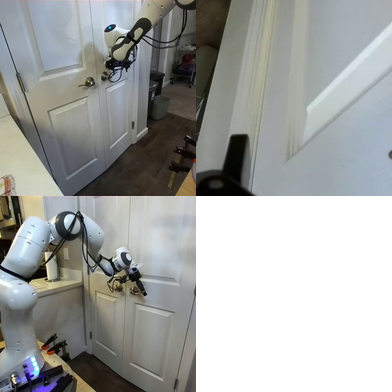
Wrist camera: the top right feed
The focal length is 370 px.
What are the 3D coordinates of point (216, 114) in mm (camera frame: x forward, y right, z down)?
(714, -152, 32)

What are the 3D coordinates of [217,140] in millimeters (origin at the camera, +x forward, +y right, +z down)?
(626, -133, 74)

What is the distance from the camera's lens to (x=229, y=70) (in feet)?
2.45

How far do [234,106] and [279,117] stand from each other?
0.504 ft

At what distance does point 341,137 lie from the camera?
0.987 ft

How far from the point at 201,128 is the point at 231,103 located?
0.18 metres

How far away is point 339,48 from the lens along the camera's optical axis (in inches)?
14.53

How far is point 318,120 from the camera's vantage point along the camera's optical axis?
0.35m

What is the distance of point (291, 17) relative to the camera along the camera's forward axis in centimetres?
55.5

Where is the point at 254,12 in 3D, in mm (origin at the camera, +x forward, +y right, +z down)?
(716, -77, -164)

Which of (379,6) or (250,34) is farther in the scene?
(250,34)

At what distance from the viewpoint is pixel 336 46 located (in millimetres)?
375

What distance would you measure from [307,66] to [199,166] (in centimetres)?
34.5

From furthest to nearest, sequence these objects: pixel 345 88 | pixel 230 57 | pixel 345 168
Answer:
pixel 230 57
pixel 345 88
pixel 345 168

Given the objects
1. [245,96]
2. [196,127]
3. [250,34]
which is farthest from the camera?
[196,127]

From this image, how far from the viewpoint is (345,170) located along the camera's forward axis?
275 millimetres

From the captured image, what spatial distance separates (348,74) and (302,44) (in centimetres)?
15.3

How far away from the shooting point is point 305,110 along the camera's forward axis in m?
0.39

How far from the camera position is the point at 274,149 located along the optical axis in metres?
0.42

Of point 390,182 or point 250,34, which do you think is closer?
point 390,182

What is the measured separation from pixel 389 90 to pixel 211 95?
621mm

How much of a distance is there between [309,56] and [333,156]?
167mm

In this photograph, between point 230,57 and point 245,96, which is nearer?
point 245,96
